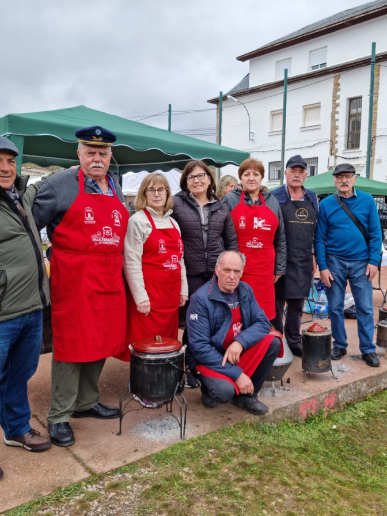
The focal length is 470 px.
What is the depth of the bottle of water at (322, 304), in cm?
641.4
